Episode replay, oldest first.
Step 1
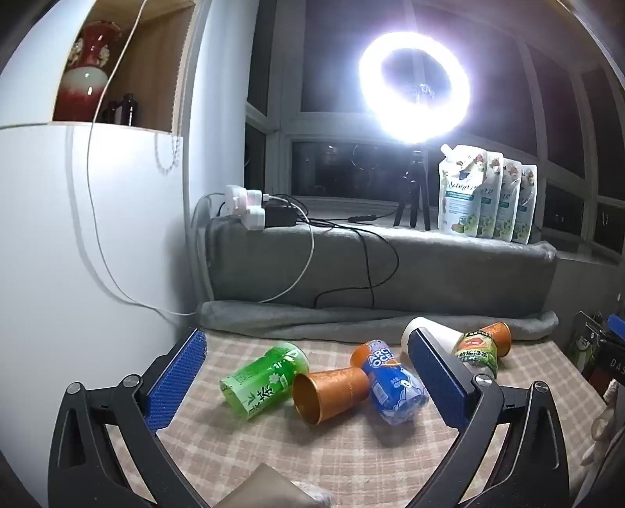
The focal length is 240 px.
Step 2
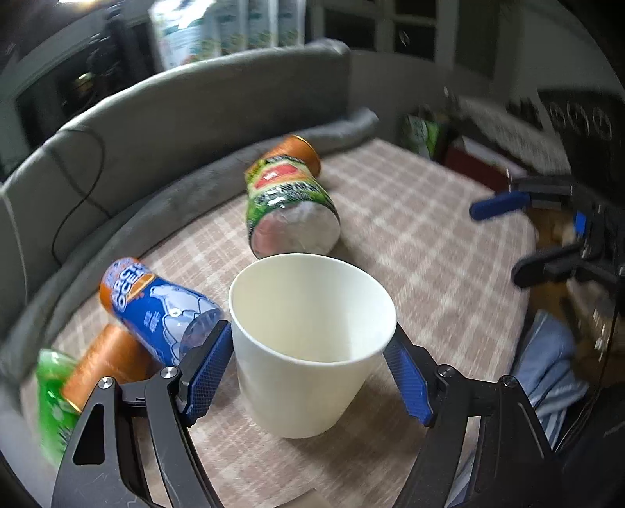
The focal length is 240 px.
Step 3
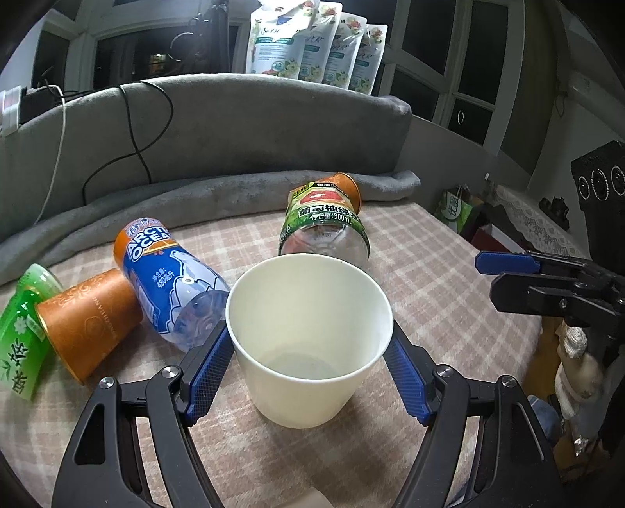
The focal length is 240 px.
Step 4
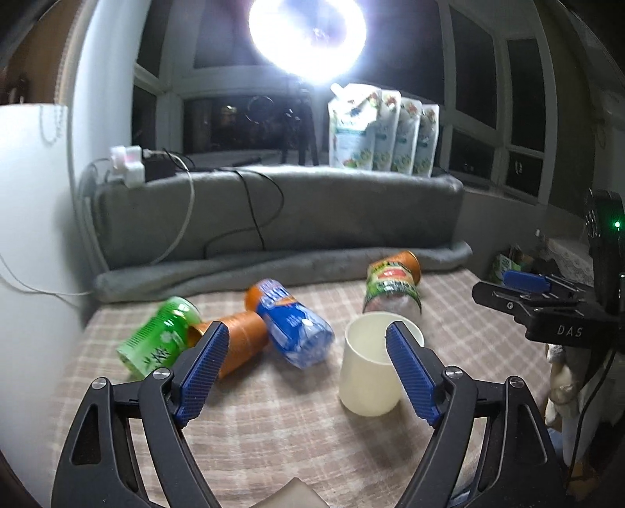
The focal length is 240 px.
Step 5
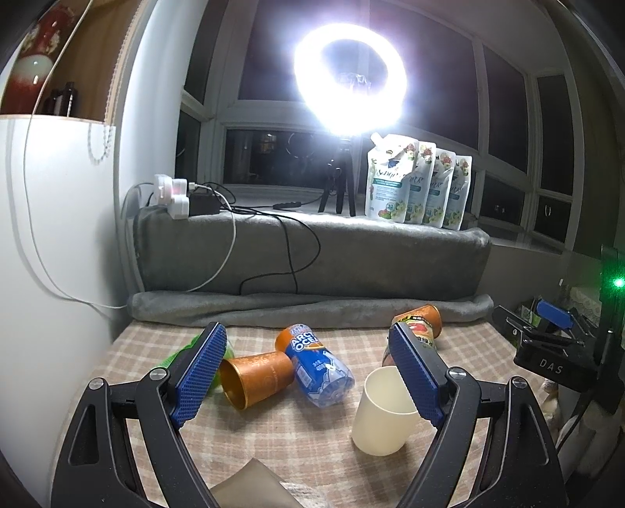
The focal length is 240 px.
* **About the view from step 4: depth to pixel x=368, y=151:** 51.8 cm
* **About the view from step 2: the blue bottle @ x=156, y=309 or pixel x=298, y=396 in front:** Pixel x=298, y=396
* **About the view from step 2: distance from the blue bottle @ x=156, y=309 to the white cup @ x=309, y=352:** 11.0 cm
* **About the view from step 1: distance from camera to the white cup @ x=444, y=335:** 32.9 cm
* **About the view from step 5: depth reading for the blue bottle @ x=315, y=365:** 28.1 cm
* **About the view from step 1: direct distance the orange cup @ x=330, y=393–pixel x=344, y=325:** 18.9 cm
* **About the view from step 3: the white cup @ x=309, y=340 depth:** 15.8 cm
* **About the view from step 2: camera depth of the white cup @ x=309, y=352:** 14.2 cm
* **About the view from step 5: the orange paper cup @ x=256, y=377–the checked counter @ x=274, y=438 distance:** 8.1 cm
